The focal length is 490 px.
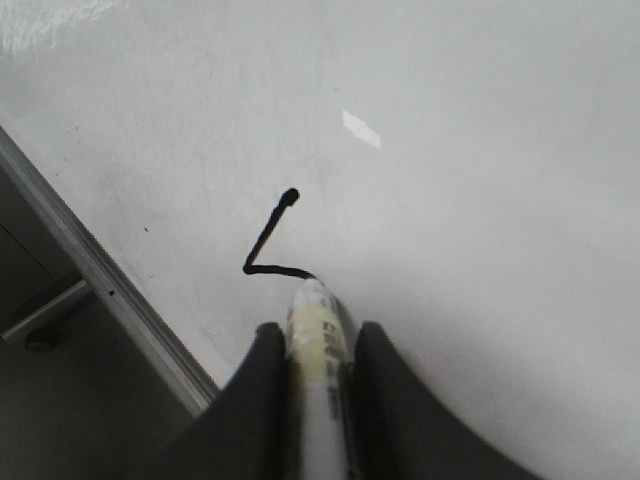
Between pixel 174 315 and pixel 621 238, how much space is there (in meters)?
0.182

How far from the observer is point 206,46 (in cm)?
21.2

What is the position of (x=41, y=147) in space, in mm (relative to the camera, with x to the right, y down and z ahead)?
(-168, -49, 293)

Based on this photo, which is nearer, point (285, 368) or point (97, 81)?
point (285, 368)

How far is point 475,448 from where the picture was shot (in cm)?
6.8

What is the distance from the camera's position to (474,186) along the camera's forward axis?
0.148 metres

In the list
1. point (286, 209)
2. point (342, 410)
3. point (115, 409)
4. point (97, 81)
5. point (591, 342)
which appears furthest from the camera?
point (115, 409)

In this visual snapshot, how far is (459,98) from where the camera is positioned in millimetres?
149

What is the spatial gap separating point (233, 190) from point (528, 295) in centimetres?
12.2

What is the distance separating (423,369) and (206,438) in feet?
0.345

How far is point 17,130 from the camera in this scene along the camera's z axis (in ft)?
1.018

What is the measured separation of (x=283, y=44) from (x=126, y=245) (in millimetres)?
130

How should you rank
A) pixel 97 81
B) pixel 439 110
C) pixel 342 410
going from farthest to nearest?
pixel 97 81 → pixel 439 110 → pixel 342 410

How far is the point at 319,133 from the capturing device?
0.180m

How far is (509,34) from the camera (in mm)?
140

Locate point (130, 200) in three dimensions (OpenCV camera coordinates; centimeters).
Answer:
(-9.7, -1.5, 24.6)

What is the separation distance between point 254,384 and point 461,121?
0.337ft

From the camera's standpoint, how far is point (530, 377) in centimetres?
14.2

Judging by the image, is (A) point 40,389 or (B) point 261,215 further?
(A) point 40,389

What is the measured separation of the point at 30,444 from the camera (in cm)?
112.8

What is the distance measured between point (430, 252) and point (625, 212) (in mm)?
54

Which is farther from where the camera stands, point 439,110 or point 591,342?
point 439,110

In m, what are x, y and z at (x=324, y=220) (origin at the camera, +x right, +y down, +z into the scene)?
(0.000, -0.003, 0.181)
